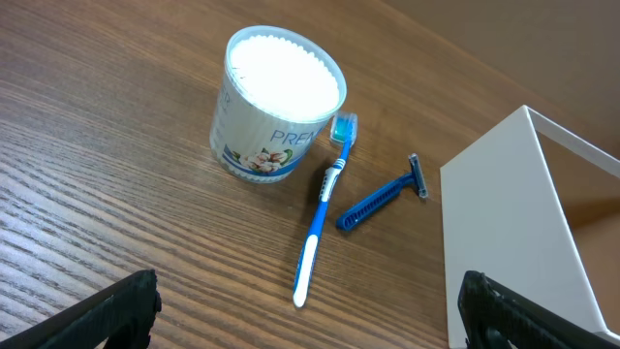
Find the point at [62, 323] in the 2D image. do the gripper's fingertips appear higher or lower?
In the 2D image, the gripper's fingertips appear higher than the point at [62, 323].
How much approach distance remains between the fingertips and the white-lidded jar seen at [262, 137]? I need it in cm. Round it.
12 centimeters along the approach axis.
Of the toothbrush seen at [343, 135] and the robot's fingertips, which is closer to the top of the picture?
The toothbrush seen at [343, 135] is closer to the top edge than the robot's fingertips.
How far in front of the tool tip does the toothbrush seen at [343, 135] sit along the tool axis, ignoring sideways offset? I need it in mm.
Around 214 millimeters forward.
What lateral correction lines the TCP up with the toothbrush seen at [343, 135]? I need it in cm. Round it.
It comes to 3 centimeters to the right.
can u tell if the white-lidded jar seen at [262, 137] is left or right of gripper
Left, that's it.
